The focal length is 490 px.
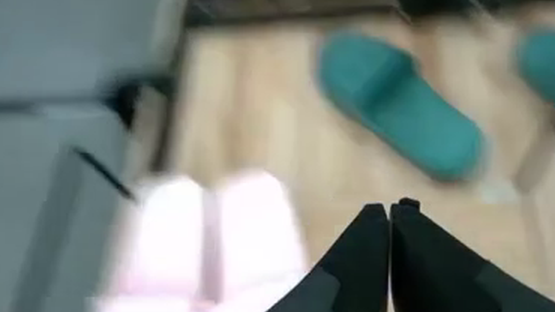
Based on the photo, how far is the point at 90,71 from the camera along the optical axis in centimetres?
185.5

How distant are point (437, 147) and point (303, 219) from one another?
176 millimetres

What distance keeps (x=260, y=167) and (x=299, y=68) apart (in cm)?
16.6

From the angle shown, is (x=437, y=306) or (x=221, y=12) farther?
(x=221, y=12)

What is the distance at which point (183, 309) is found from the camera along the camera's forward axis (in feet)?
1.422

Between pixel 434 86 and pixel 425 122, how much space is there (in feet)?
0.270

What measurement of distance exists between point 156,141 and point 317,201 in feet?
0.736

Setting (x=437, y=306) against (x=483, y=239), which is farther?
(x=483, y=239)

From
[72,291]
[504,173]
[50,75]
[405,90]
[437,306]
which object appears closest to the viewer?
[437,306]

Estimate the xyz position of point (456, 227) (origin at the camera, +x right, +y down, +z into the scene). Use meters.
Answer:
(0.180, 0.072, 0.473)

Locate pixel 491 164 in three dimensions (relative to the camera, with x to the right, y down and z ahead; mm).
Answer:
(250, 10, 544)

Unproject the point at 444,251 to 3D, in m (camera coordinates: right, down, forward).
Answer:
(0.027, 0.016, 0.077)

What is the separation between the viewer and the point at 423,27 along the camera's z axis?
0.672 meters

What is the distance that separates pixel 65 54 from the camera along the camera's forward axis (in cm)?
191.9

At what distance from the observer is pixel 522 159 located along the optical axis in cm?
54.0

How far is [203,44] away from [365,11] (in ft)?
0.802

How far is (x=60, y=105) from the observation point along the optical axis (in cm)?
187.4

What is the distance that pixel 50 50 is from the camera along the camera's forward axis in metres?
1.940

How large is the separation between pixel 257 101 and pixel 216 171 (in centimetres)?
12.0

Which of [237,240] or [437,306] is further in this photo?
[237,240]

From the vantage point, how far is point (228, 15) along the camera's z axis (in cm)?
74.1

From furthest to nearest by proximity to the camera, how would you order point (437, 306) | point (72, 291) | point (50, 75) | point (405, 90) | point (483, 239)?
point (50, 75) > point (72, 291) > point (405, 90) > point (483, 239) > point (437, 306)

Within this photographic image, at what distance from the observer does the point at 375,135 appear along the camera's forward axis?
23.53 inches
